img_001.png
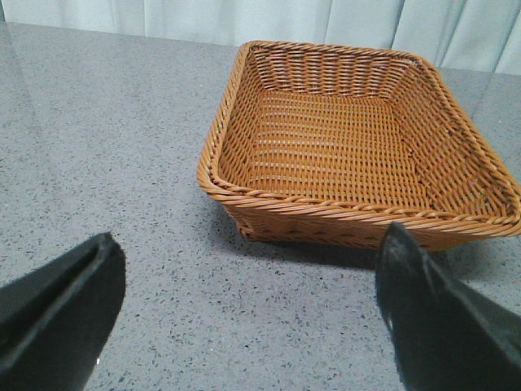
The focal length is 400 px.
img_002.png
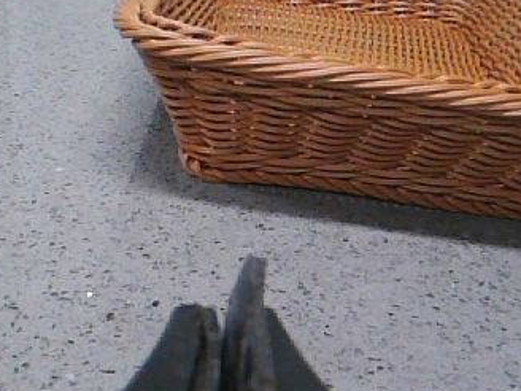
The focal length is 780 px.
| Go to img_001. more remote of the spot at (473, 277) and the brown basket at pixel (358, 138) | brown basket at pixel (358, 138) |
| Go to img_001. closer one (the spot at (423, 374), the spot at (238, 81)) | spot at (423, 374) |
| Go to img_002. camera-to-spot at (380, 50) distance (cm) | 49.9 |
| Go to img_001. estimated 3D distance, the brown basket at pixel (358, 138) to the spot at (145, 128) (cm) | 24.5 |
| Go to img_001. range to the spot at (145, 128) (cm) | 45.9 |
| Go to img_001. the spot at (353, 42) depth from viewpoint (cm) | 69.6 |
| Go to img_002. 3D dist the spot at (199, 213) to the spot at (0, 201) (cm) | 7.4 |
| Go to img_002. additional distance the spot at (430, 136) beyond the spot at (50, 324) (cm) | 6.5 |
